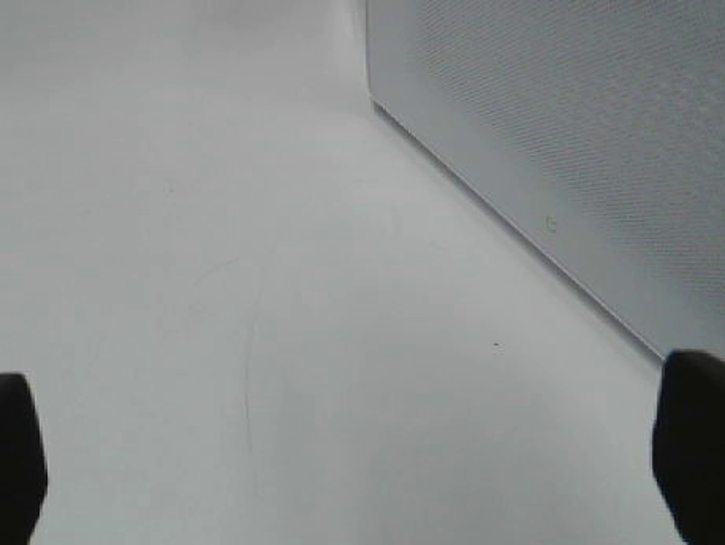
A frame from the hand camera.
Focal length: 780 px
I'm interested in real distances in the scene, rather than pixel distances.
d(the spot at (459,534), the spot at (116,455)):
17.6 centimetres.
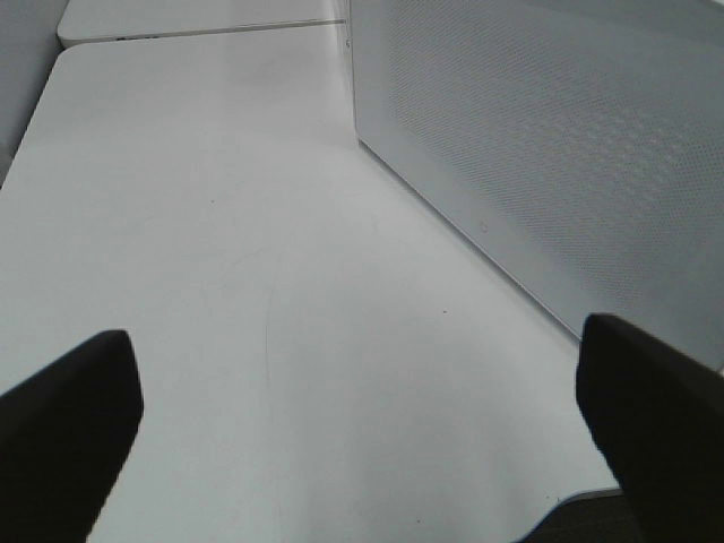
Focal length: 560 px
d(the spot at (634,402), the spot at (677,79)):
20.8 centimetres.
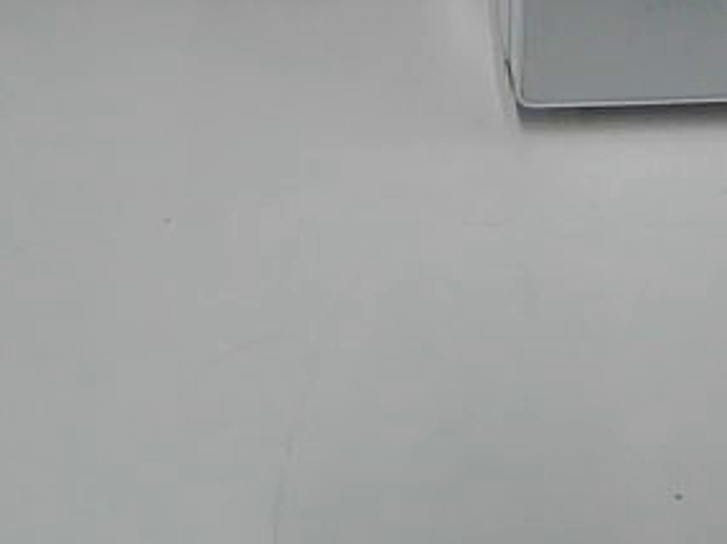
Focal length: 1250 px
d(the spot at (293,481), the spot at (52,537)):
7.5 centimetres.
